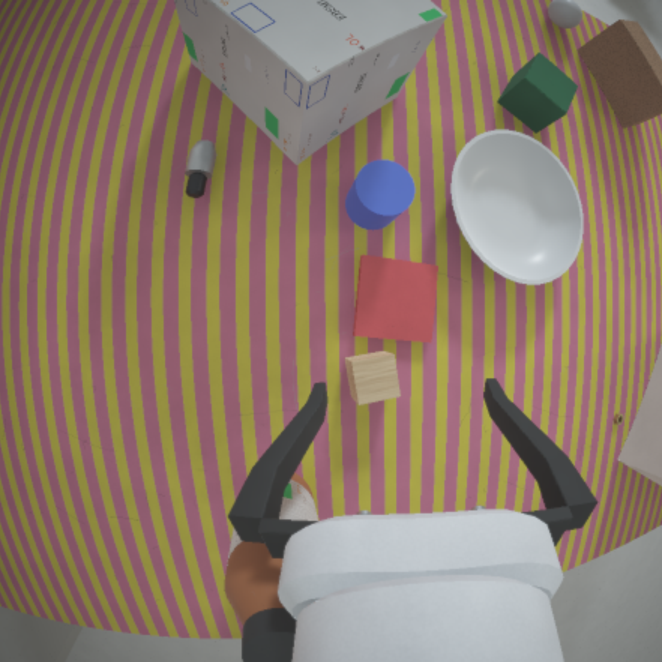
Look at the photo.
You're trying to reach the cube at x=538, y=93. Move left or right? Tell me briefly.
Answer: Right, no doubt.
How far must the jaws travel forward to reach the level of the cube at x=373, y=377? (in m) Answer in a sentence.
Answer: It's 0.023 m.
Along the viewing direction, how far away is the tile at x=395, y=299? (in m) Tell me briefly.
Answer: Maybe 0.232 m.
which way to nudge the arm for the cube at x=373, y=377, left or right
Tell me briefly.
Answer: left
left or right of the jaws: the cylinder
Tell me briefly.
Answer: Left, I think.
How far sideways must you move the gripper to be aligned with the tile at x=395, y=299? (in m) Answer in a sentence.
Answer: My estimate is 0.004 m left.
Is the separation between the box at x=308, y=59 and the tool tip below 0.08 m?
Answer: no
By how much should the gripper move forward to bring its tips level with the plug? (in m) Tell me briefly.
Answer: 0.063 m or so.
